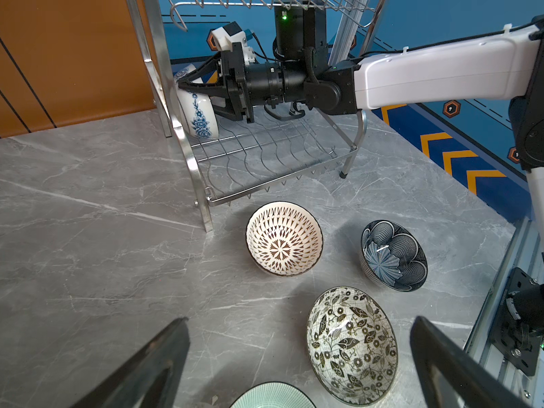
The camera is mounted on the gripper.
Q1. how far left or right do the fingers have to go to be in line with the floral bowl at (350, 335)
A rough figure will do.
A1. 7cm to the right

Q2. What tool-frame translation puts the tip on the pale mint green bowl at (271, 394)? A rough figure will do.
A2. 3cm to the left, 18cm down, 6cm forward

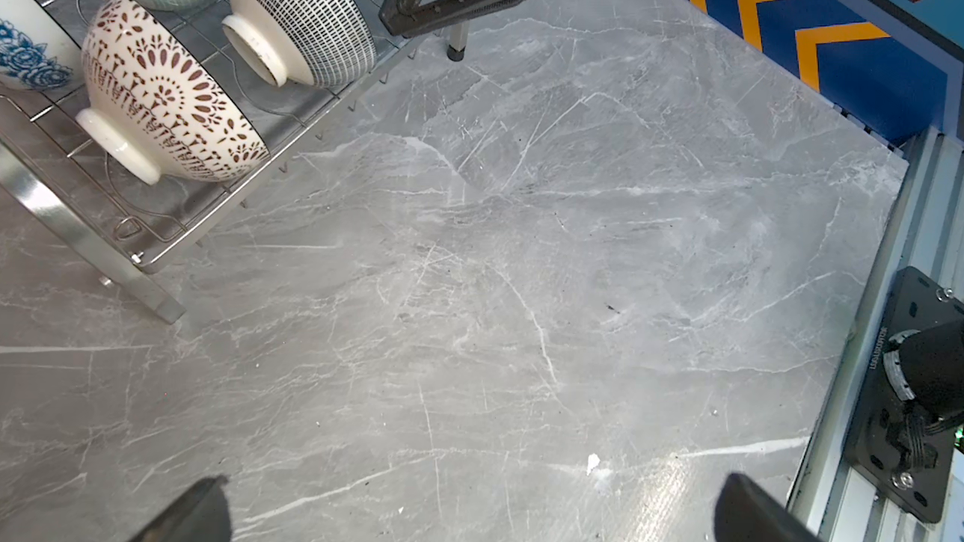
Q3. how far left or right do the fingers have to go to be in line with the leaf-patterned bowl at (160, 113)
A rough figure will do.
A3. 16cm to the left

